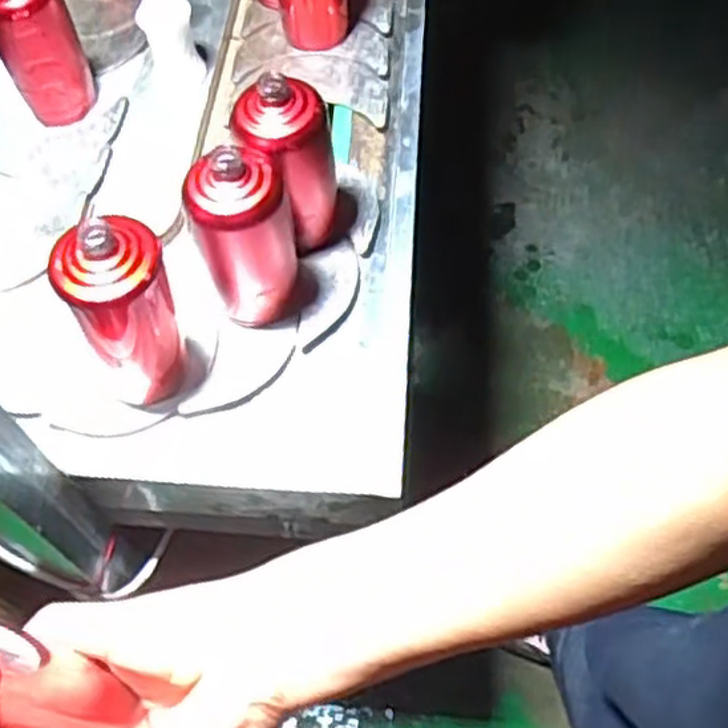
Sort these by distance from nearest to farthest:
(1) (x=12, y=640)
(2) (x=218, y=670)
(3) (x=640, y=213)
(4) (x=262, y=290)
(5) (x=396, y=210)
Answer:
1. (1) (x=12, y=640)
2. (2) (x=218, y=670)
3. (4) (x=262, y=290)
4. (5) (x=396, y=210)
5. (3) (x=640, y=213)

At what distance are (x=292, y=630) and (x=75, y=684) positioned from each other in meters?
0.089

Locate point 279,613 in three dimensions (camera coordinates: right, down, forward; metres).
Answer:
(-0.036, 0.105, 0.384)

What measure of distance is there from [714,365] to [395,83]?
2.304ft

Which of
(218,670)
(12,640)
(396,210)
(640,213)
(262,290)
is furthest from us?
(640,213)

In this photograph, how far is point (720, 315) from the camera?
1.580 metres

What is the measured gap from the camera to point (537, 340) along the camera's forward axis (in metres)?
1.583

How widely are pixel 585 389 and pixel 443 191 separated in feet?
1.685

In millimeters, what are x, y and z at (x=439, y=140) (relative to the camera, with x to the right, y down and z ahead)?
(166, -495, 1889)

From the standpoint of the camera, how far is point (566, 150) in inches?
72.53

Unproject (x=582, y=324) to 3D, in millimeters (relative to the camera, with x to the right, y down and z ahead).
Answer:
(396, -74, 1602)

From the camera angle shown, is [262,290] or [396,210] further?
[396,210]

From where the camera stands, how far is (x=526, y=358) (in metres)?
1.553

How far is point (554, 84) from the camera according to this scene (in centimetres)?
199.9

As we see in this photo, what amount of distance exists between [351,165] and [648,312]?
2.935 ft

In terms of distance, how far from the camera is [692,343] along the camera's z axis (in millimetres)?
1551

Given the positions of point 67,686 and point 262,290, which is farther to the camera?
point 262,290

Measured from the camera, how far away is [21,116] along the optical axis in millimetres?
975

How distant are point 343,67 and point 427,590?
745mm

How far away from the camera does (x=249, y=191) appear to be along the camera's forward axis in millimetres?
663

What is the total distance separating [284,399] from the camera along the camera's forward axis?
804 mm

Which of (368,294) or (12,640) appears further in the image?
(368,294)

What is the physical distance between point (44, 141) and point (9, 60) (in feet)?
0.320
